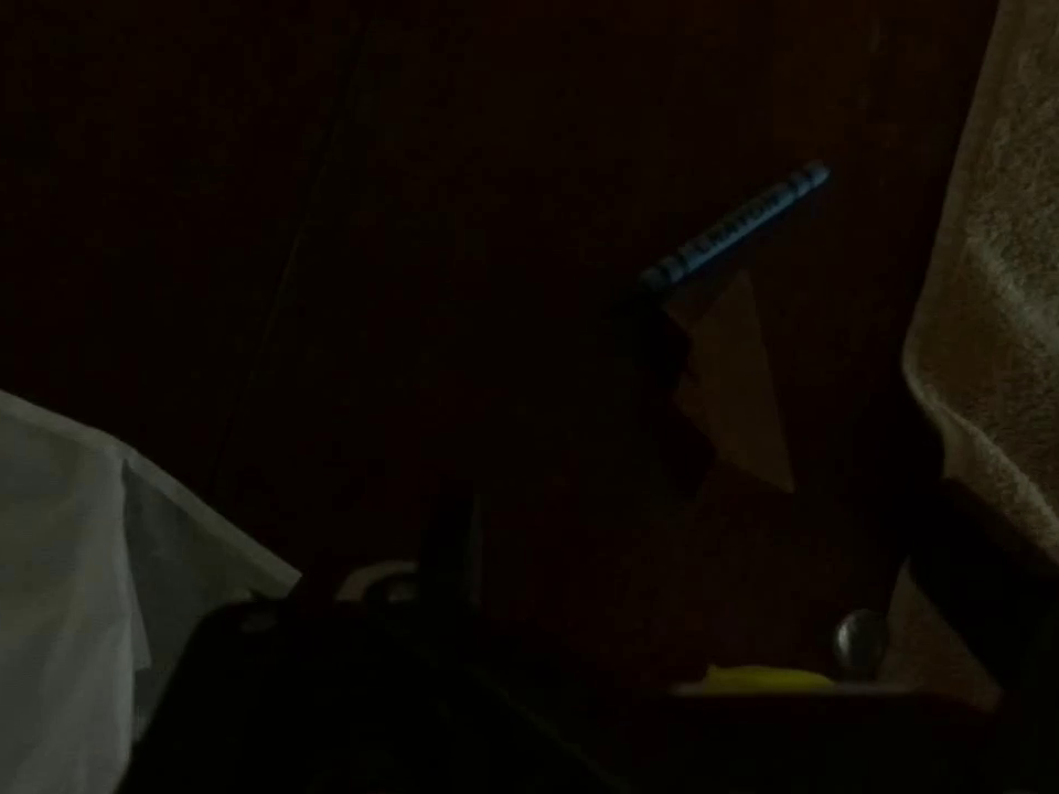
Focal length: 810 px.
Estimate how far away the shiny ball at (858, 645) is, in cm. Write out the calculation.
Physical size ~ 1.7 cm
Opposite edges: (832, 645), (886, 645)
Apparent size = 886 - 832 = 54 px
Depth = focal length * physical size / apparent size = 810 * 1.7 / 54 = 25.5 cm
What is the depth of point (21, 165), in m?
0.20
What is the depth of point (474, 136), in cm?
22.8
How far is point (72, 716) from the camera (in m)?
0.17
